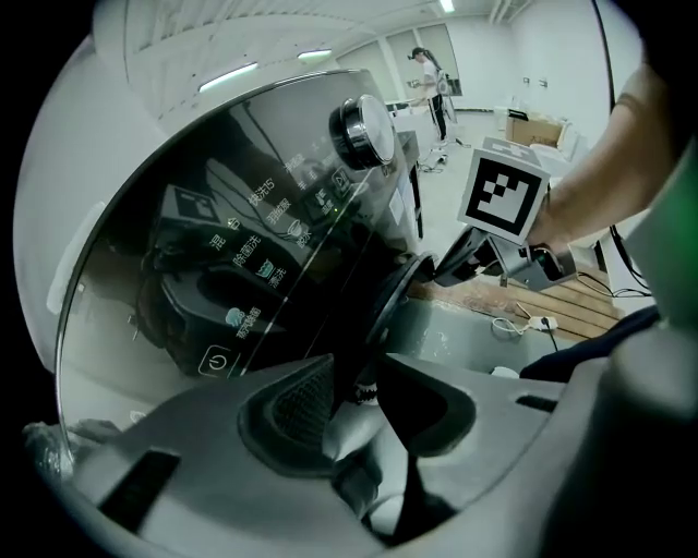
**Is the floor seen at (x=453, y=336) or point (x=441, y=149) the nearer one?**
The closer one is the floor seen at (x=453, y=336).

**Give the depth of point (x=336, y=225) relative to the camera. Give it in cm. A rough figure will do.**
It's 12cm away.

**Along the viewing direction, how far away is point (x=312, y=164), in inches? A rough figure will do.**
3in from the camera.

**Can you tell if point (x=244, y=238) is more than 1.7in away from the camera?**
Yes

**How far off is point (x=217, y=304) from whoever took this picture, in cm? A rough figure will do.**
The camera is 6cm from point (x=217, y=304).

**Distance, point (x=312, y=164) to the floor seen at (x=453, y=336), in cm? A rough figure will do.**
It's about 83cm.

